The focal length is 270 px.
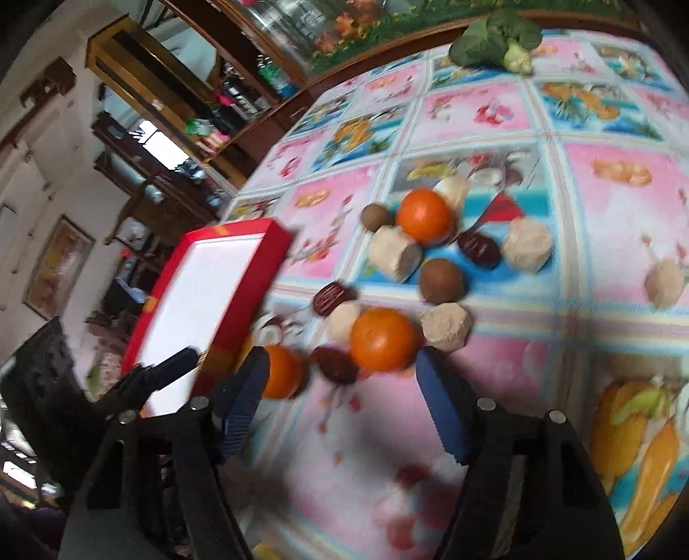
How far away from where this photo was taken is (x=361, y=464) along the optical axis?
109 millimetres

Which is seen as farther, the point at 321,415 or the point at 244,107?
the point at 244,107

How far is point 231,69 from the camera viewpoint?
49.88 inches

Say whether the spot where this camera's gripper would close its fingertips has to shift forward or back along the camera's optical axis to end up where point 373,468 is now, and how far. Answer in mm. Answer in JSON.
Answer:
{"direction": "back", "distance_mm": 24}

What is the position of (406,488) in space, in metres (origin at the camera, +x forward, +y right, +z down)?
(0.091, 0.029, 0.093)

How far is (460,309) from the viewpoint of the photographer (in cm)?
11.3

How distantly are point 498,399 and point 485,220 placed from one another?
10.2cm

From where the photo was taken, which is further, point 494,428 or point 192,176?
point 192,176

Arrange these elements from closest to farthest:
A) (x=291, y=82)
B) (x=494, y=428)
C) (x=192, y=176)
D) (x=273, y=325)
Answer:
(x=494, y=428) → (x=273, y=325) → (x=291, y=82) → (x=192, y=176)

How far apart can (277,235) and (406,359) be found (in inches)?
6.42

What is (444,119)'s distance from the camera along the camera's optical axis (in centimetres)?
21.8

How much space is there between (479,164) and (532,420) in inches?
6.79

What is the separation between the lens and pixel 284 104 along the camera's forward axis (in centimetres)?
117.8

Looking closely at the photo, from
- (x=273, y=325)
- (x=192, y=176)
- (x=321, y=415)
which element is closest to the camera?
(x=321, y=415)

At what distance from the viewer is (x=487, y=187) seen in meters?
0.150

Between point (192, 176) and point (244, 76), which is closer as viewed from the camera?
point (244, 76)

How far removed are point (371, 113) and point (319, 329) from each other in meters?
0.316

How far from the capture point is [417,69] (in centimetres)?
32.4

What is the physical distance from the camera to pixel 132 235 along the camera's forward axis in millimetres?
2877

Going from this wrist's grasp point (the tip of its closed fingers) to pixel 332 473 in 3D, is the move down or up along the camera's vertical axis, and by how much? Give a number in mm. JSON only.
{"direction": "down", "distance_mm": 63}

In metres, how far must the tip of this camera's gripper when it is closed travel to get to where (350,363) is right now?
0.011

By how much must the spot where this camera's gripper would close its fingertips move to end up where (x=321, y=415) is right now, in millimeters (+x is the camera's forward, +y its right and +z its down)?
(8, -13, 38)

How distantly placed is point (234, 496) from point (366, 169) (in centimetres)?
30.4

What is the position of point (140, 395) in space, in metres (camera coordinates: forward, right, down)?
(0.145, -0.153, 0.085)

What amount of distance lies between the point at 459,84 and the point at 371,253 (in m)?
0.290

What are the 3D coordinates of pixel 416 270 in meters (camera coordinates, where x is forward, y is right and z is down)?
(0.153, 0.044, -0.008)

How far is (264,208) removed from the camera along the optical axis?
0.337m
